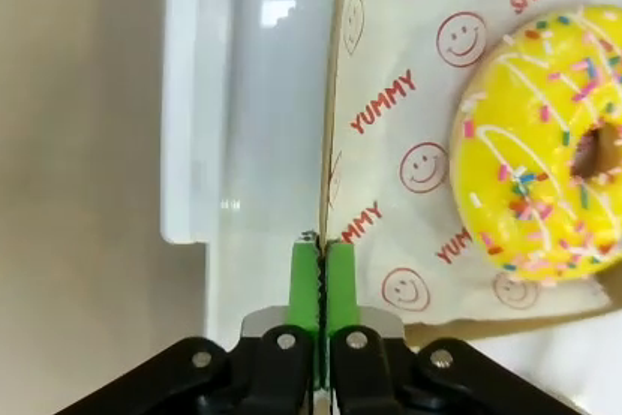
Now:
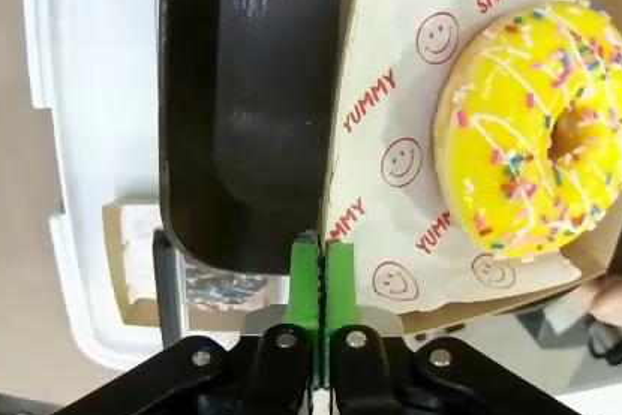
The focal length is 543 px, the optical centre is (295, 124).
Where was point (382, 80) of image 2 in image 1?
moved
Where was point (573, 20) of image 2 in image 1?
moved
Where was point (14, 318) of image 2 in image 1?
out of view
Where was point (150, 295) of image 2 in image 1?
out of view
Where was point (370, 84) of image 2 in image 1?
moved
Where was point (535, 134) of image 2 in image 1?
moved
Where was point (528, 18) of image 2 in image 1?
moved
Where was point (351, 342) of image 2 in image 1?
on the gripper
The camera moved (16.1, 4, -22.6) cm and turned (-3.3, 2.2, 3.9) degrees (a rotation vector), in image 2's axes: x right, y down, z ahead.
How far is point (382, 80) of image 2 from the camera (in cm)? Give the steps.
In image 1: it moved, so can't triangulate
Estimated depth ≈ 16.3 cm
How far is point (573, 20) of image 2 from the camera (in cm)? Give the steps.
In image 1: it moved, so can't triangulate
Estimated depth ≈ 15.7 cm
